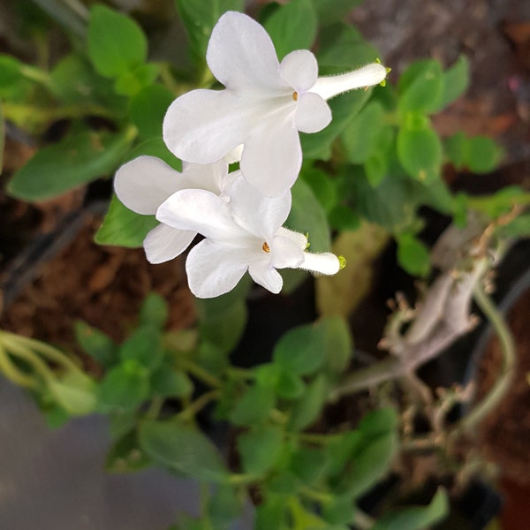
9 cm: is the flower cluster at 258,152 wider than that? No
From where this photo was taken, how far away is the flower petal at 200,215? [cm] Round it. About 14 cm
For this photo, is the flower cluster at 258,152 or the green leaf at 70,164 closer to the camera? The flower cluster
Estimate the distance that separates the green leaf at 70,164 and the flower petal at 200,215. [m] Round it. About 0.09 m
